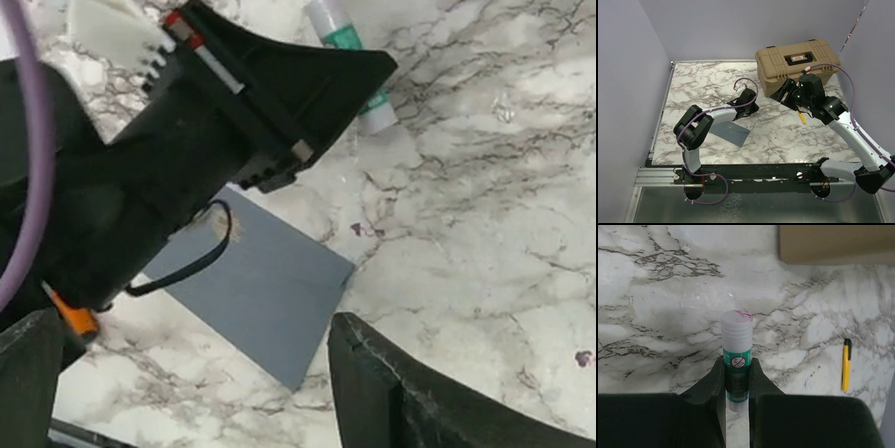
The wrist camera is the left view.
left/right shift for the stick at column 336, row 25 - 8.4 centimetres right
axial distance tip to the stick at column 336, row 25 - 29.1 centimetres
